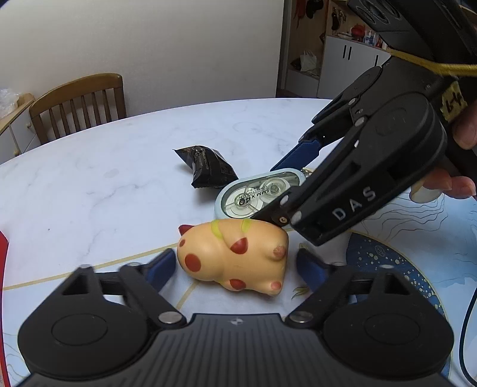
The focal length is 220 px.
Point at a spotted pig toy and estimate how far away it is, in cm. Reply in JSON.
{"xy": [241, 254], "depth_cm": 12.2}
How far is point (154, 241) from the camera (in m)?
0.18
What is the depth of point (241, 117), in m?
0.37
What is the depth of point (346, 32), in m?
1.81
